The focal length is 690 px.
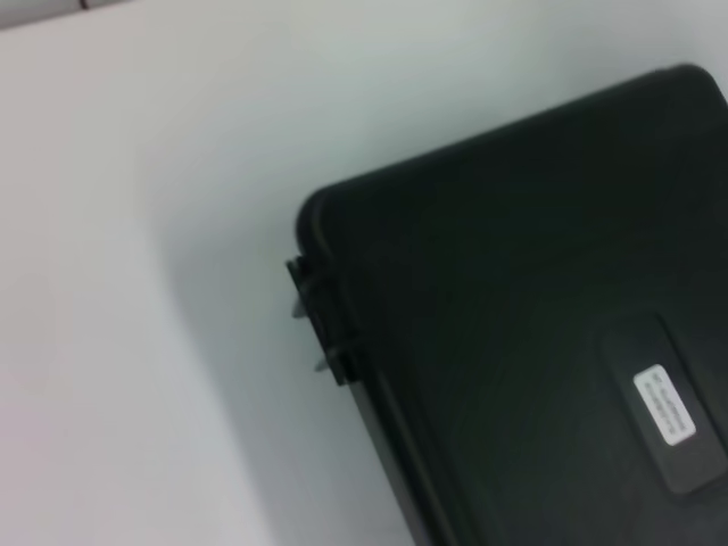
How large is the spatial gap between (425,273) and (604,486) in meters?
0.110

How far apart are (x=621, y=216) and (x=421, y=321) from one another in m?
0.102

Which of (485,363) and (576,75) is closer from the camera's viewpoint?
(485,363)

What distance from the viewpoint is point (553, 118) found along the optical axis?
1.012ft

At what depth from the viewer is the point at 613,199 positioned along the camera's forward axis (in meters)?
0.305

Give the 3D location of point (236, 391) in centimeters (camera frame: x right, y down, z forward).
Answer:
(-6.5, 5.7, 35.6)

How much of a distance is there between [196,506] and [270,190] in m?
0.169

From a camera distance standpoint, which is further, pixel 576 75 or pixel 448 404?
pixel 576 75

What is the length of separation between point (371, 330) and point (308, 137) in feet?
0.531

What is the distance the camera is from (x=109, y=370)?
345 mm

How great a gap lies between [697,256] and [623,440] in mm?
89

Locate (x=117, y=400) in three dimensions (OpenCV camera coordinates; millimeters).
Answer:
(-120, 59, 343)

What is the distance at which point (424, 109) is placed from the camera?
41.9cm

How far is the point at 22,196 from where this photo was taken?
0.357 m

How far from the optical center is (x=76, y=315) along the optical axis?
1.143 feet

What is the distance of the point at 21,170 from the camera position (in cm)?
36.0

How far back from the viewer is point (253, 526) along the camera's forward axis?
343 millimetres

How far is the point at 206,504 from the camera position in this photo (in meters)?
0.340

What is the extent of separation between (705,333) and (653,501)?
0.245 feet

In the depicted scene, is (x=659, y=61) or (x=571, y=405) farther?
(x=659, y=61)

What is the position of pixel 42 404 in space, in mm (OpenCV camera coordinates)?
(-153, 59, 336)
